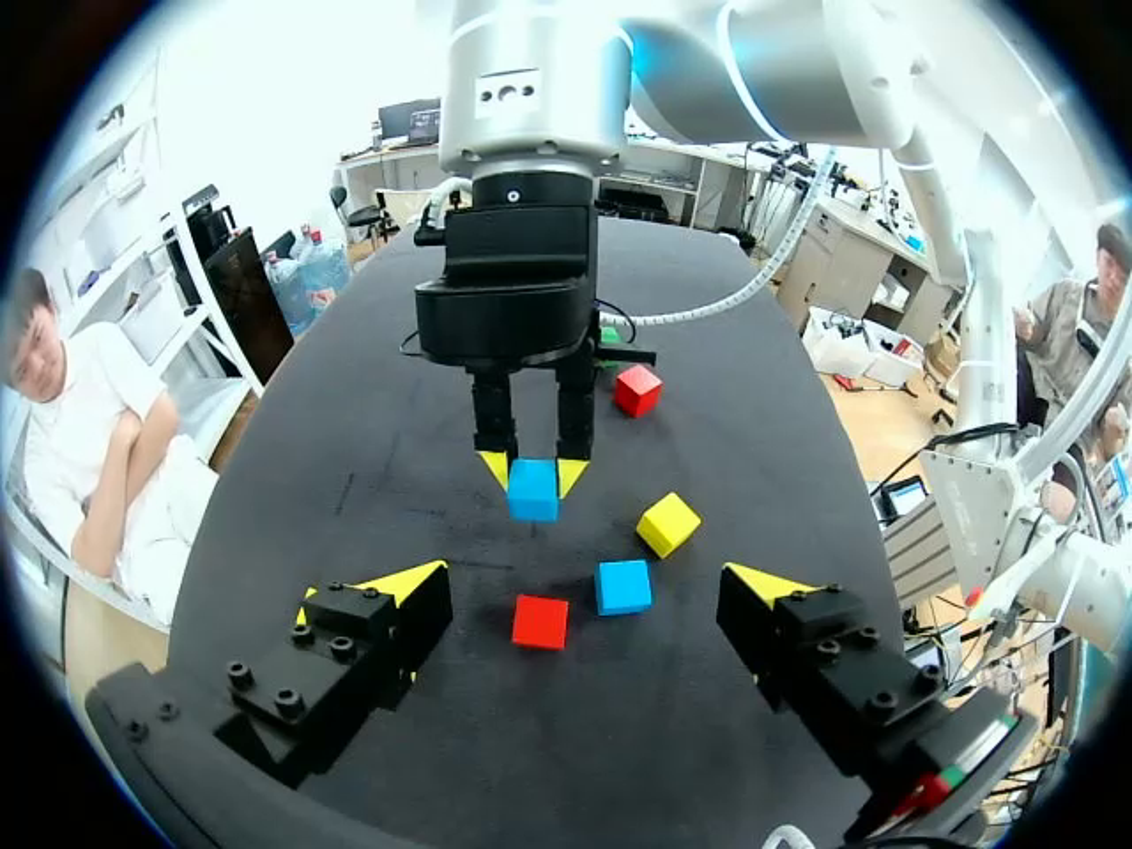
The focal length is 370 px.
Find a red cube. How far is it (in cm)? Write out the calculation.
Position in the image: (639, 388)
Edges: (619, 407), (653, 373)
Apparent size = √((653 − 619)² + (407 − 373)²) = 48 px
True size ≈ 4.4 cm
Distance = focal length × true size / apparent size = 370 × 4.4 / 48 = 33.9 cm
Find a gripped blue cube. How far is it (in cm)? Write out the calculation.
Position in the image: (533, 485)
Edges: (533, 460), (533, 520)
Apparent size = 520 − 460 = 60 px
True size ≈ 4.0 cm
Distance = focal length × true size / apparent size = 370 × 4.0 / 60 = 24.7 cm
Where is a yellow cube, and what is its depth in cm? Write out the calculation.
Position in the image: (665, 526)
Edges: (647, 544), (687, 504)
Apparent size = √((687 − 647)² + (544 − 504)²) = 57 px
True size ≈ 4.0 cm
Distance = focal length × true size / apparent size = 370 × 4.0 / 57 = 26.0 cm
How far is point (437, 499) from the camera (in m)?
0.27
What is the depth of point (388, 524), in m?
0.26
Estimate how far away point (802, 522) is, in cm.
28.2
